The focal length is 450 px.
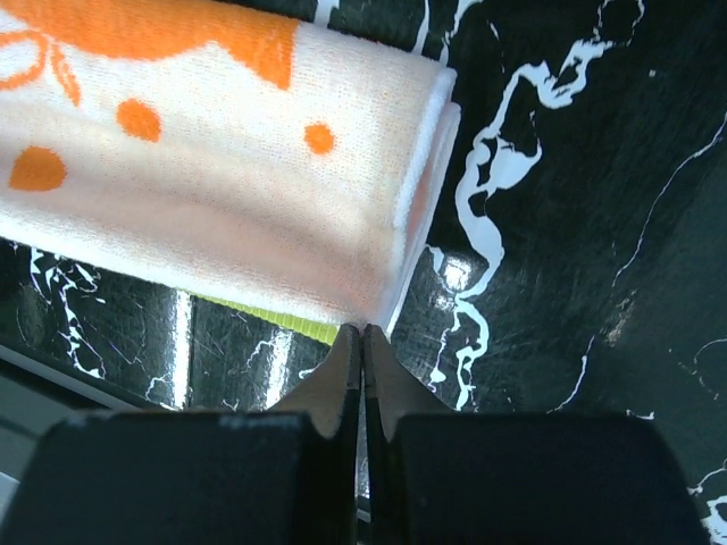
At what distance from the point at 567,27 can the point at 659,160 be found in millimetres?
51

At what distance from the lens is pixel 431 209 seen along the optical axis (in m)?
0.158

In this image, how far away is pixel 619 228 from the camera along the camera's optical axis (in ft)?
0.505

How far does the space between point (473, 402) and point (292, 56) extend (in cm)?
16.0

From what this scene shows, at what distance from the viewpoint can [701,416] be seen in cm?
17.5

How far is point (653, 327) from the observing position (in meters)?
0.165

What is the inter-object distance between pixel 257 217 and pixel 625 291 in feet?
0.454

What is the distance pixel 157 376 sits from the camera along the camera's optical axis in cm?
26.3

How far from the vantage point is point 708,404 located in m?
0.172

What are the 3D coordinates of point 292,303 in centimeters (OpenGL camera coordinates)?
(-2.6, -0.9, -15.2)

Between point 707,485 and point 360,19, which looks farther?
point 707,485

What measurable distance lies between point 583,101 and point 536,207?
3.7 cm

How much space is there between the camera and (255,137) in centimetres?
15.3

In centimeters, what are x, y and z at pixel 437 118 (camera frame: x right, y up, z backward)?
(2.1, 4.9, -13.6)

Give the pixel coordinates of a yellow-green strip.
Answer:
(284, 319)

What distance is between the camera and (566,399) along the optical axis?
0.189 m

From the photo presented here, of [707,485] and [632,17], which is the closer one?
[632,17]
